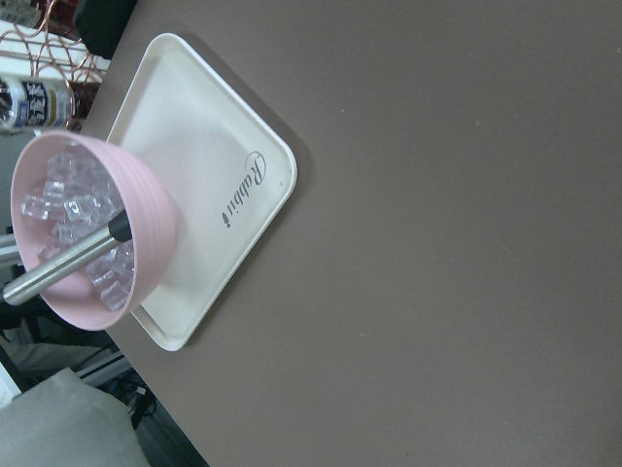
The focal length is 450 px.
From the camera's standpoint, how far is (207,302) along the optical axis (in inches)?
19.57

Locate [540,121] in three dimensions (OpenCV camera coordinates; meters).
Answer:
(0.167, -0.084, 0.329)

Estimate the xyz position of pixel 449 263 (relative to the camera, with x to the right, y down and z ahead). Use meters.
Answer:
(0.114, 0.022, 0.373)

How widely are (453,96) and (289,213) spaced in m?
0.18

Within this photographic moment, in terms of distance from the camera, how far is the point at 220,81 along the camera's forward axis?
17.44 inches

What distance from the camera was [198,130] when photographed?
18.34 inches

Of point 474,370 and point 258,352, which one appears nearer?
point 474,370

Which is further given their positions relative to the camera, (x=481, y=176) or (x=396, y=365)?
(x=396, y=365)

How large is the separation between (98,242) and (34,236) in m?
0.10

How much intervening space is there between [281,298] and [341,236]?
0.308 ft

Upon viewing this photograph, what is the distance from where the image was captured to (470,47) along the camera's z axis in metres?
0.34

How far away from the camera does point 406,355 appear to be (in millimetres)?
401

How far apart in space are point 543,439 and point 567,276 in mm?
133

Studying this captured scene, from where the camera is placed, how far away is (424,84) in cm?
36.3

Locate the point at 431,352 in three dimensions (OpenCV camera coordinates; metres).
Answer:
(0.103, 0.100, 0.390)

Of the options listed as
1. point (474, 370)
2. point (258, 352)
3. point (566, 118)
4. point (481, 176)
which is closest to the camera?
point (566, 118)

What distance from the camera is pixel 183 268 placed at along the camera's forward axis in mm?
501

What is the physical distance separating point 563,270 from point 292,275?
0.23m

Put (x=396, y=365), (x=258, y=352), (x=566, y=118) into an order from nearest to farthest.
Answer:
1. (x=566, y=118)
2. (x=396, y=365)
3. (x=258, y=352)

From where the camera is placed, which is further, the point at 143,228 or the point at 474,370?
the point at 143,228

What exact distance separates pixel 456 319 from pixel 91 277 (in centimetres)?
39.1

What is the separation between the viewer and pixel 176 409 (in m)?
0.55

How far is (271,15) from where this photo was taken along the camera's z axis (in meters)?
0.42
